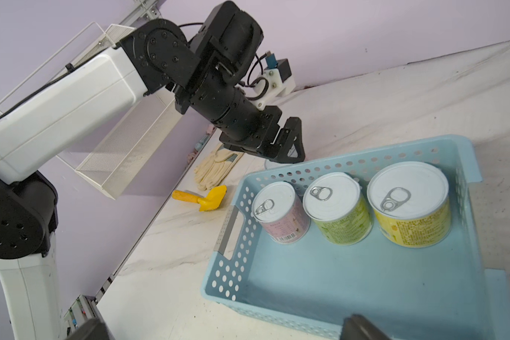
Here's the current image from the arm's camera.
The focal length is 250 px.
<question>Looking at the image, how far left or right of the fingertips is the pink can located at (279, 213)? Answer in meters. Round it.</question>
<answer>0.08 meters to the right</answer>
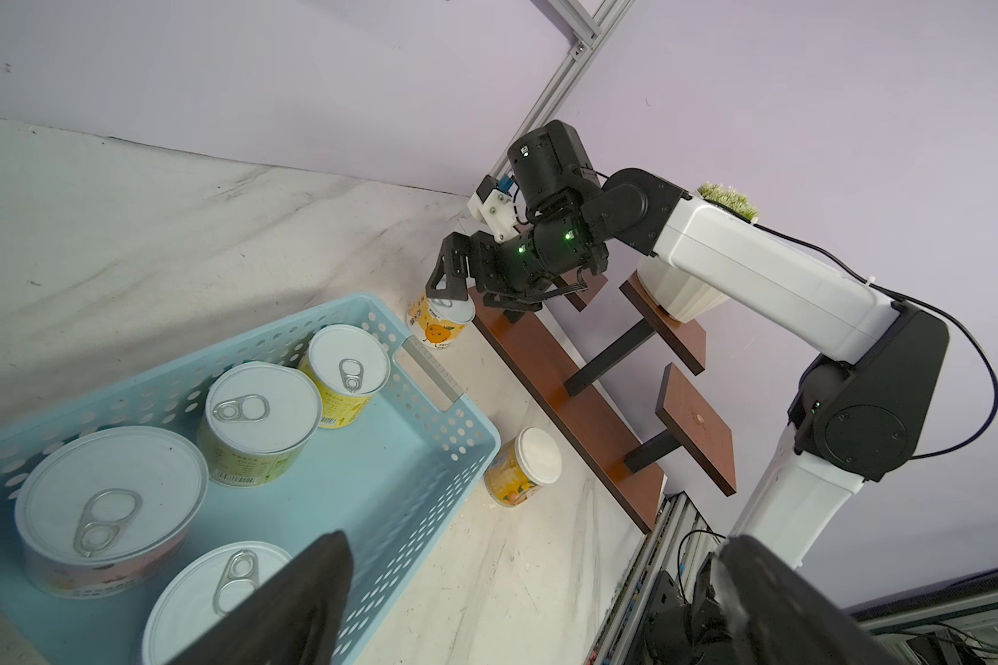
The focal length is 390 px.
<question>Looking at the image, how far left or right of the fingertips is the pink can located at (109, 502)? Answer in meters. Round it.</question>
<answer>0.24 meters to the left</answer>
